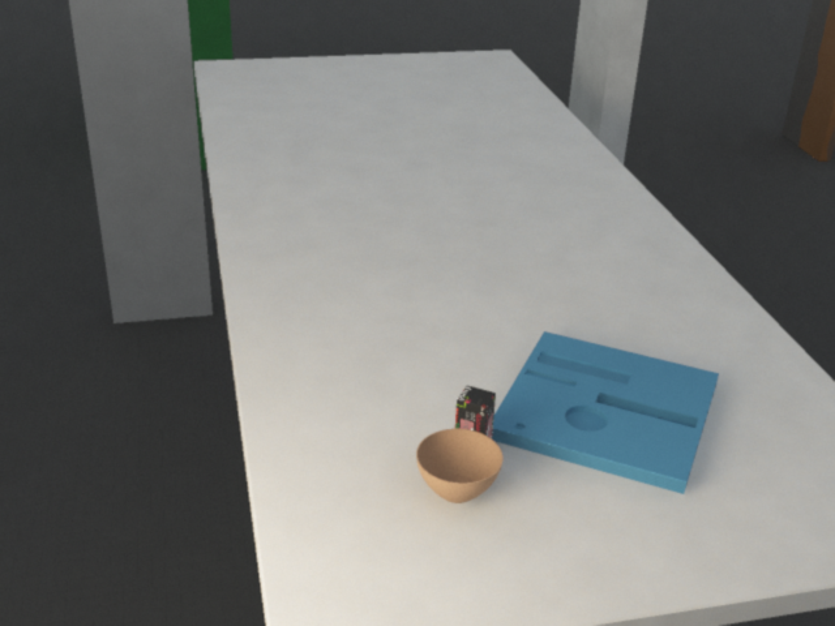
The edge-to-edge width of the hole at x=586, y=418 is 0.046 m.
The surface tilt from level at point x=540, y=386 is 2°.
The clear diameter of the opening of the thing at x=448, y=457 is 0.081 m.
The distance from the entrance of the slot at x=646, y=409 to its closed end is 0.013 m.
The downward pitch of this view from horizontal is 31°.
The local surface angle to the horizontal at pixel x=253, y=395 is 0°.
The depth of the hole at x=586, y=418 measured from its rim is 0.009 m.
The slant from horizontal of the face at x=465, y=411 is 90°.
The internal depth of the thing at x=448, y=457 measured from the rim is 0.041 m.
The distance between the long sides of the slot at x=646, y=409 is 0.020 m.
